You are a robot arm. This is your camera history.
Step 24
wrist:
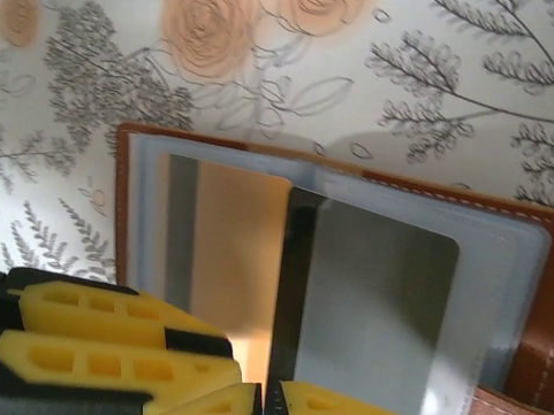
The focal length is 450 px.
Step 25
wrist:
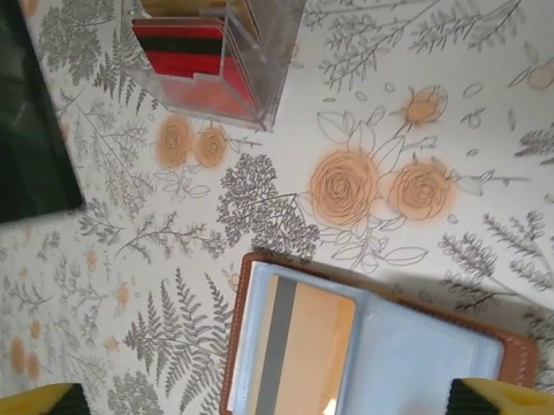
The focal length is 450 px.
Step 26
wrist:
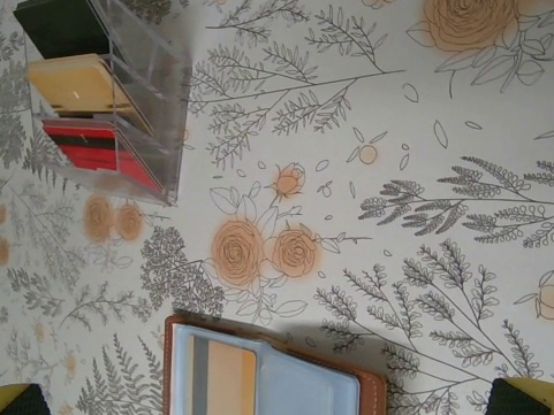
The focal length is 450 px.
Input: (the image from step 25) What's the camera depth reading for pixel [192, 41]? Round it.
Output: 25 cm.
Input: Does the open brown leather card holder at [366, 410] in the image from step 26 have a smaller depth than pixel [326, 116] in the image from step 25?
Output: Yes.
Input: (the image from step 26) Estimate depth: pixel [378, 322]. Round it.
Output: 22 cm.
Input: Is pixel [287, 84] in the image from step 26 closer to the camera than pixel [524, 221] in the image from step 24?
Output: No.
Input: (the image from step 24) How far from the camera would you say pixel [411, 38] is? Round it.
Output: 12 cm.
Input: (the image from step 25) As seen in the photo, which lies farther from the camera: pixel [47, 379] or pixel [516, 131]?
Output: Pixel [47, 379].
